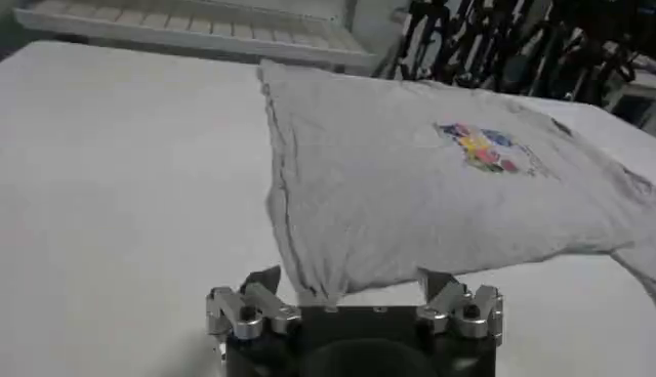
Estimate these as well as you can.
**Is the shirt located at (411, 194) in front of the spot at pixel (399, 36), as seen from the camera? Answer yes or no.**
yes

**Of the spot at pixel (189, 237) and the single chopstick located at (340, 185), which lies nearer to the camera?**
I can't answer that: there isn't a single chopstick in the photo.

